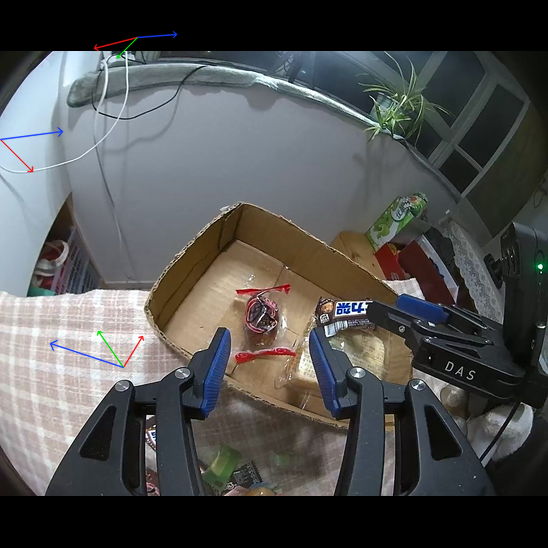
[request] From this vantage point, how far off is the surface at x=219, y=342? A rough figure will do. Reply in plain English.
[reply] The distance from the camera to the surface at x=219, y=342 is 100 millimeters.
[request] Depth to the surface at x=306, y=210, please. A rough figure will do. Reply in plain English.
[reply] Along the camera's viewing axis, the surface at x=306, y=210 is 685 millimeters out.
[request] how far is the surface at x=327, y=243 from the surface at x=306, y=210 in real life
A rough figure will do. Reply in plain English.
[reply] The vector from the surface at x=306, y=210 to the surface at x=327, y=243 has a length of 245 millimeters.
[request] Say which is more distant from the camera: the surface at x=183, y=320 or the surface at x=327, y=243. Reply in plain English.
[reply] In this photo, of the surface at x=183, y=320 and the surface at x=327, y=243, the more distant one is the surface at x=327, y=243.
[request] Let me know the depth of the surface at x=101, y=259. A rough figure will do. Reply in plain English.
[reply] The camera is separated from the surface at x=101, y=259 by 619 millimeters.
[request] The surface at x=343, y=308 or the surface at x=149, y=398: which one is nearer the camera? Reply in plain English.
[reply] Of the surface at x=343, y=308 and the surface at x=149, y=398, the camera is closer to the surface at x=149, y=398.
